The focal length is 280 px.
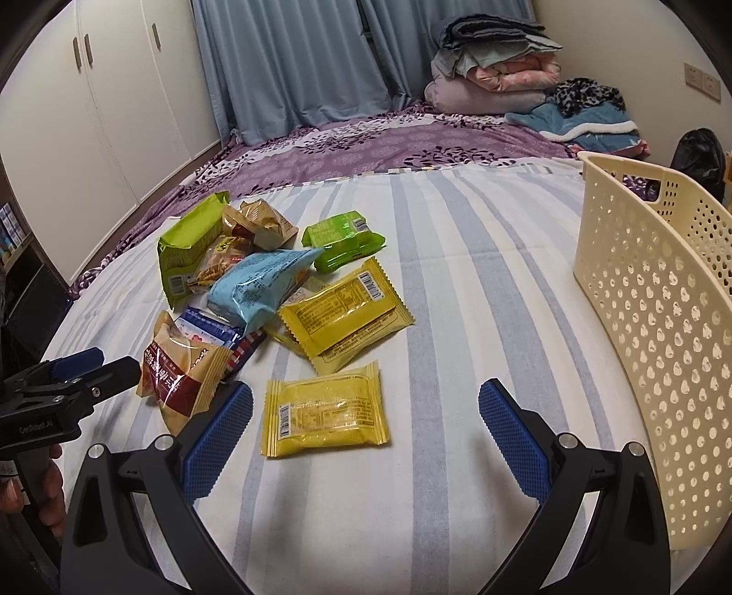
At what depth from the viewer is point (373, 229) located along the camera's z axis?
0.30 m

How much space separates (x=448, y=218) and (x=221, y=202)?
279 mm

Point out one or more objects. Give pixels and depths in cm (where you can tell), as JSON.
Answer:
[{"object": "small yellow packet", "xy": [325, 416], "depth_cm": 14.8}, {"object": "purple floral sheet", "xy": [366, 141], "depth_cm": 88.6}, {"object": "light blue bag", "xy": [261, 286], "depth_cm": 20.5}, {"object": "cream perforated basket", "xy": [655, 329]}]

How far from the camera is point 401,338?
0.631ft

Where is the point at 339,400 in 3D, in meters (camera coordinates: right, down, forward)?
(-0.015, 0.056, 0.154)

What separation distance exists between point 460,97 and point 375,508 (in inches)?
54.62

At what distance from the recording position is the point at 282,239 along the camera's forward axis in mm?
253

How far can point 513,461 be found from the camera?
2.92 inches

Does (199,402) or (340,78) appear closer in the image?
(199,402)

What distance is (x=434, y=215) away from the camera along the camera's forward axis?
0.30 metres

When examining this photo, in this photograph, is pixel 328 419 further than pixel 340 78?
No

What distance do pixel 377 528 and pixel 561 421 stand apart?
117mm

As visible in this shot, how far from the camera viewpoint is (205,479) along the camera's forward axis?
0.209 ft

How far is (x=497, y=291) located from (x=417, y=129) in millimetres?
973

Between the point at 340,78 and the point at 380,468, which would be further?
the point at 340,78

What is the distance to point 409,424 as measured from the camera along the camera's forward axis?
14.7 centimetres

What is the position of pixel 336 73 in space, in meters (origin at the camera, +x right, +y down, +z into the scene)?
(-0.147, -1.154, 1.070)

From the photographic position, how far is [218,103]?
108.8cm
